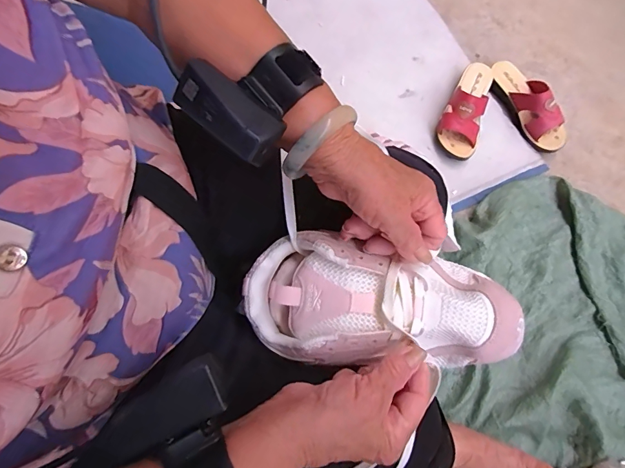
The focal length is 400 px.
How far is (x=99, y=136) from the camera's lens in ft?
0.72

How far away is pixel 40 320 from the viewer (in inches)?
8.03

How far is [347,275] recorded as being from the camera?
320 millimetres

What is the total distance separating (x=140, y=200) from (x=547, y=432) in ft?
2.41

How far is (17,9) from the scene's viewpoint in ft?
0.59

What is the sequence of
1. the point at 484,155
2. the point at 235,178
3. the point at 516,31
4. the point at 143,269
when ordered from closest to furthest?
the point at 143,269
the point at 235,178
the point at 484,155
the point at 516,31

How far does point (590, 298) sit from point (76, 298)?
2.738ft

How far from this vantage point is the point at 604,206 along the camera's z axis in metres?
0.78

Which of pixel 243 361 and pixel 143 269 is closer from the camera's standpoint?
pixel 143 269

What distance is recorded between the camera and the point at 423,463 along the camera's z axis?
34.9 cm

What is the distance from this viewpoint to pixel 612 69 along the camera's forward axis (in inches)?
34.86

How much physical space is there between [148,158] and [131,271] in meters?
0.09

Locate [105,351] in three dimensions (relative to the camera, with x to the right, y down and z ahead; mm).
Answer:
(-142, 81, 276)

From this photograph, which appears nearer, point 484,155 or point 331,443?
point 331,443

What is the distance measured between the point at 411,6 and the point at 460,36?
13.9 centimetres

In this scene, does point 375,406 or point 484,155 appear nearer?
point 375,406

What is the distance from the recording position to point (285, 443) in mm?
235

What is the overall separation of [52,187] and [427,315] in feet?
0.85

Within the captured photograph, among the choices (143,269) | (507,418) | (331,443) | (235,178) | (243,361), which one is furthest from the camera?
(507,418)

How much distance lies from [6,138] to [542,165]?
91.6 cm

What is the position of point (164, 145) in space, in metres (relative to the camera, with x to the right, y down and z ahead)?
(-0.124, -0.074, 0.335)

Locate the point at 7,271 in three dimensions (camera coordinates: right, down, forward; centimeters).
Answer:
(-14.2, 1.7, 18.8)

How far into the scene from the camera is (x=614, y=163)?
837mm
